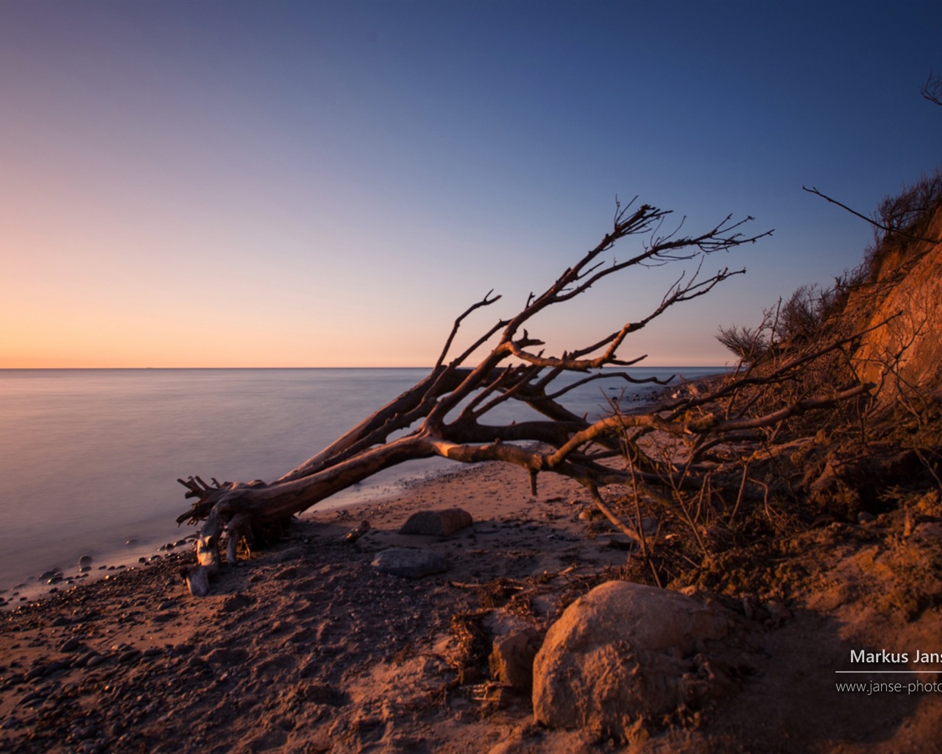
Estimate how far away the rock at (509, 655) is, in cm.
243.0
